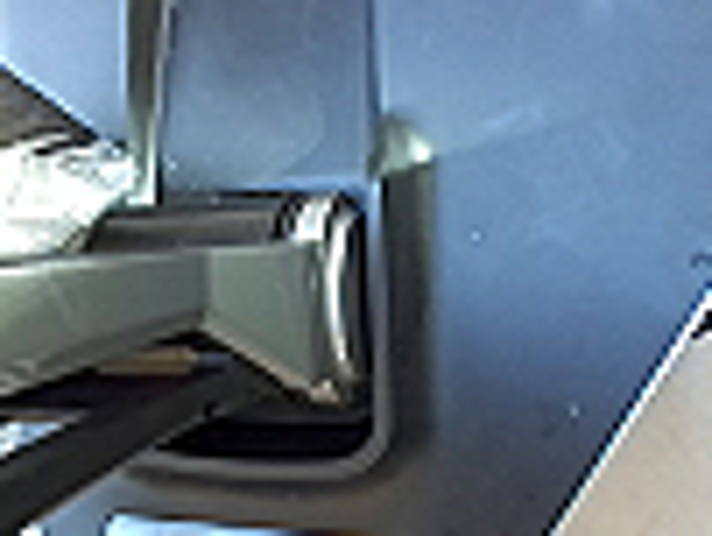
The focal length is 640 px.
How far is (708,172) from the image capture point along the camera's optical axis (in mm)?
364

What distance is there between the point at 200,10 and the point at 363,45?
13.6 centimetres

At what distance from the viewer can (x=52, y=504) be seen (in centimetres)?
18.9

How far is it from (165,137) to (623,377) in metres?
0.367

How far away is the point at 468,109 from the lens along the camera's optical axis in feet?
1.310

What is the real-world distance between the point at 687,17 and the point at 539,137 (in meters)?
0.103

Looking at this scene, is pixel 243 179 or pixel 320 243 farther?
pixel 243 179

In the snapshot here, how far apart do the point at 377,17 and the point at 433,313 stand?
0.197 metres

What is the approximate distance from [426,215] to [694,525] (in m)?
0.465

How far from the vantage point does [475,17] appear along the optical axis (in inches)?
15.69

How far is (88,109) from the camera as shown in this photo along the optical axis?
1.683 ft

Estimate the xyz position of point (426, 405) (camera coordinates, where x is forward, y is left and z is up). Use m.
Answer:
(0.404, -0.045, -0.087)

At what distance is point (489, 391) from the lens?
394mm

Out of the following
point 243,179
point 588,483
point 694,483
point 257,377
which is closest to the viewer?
point 257,377

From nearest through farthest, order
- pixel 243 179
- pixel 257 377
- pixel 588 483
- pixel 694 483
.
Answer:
1. pixel 257 377
2. pixel 588 483
3. pixel 243 179
4. pixel 694 483

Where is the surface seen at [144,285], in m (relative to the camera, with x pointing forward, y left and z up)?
(0.218, 0.073, -0.006)

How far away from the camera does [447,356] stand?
40.0cm

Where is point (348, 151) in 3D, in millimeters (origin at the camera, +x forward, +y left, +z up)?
(436, 5, 80)

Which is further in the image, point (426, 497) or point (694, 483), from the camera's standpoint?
point (694, 483)

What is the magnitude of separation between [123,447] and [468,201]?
0.256 m

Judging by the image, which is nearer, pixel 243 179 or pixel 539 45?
pixel 539 45

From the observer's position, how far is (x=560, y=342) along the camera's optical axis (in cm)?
38.4

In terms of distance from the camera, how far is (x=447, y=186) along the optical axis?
40.1cm
